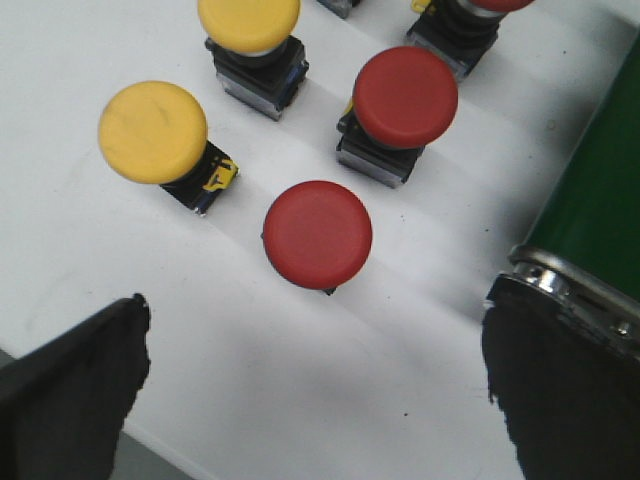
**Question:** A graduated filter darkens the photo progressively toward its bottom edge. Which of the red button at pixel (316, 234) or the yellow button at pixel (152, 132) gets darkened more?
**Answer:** The red button

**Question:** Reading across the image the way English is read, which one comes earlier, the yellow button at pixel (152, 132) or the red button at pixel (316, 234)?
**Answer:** The yellow button

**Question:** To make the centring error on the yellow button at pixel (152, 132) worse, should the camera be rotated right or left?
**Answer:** Right

